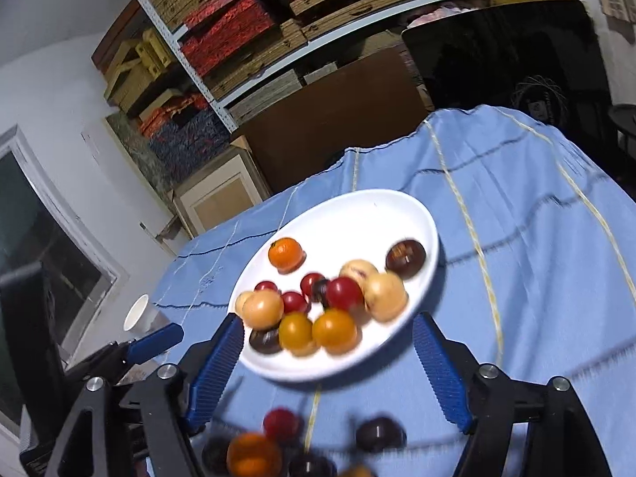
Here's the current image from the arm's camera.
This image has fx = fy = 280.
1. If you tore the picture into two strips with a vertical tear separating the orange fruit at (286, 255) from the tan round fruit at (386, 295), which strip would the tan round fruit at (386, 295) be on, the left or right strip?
right
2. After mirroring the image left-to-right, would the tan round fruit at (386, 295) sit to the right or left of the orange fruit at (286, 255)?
left
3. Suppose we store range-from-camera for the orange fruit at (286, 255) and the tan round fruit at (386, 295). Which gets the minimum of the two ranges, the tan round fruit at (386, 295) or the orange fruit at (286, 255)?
the tan round fruit
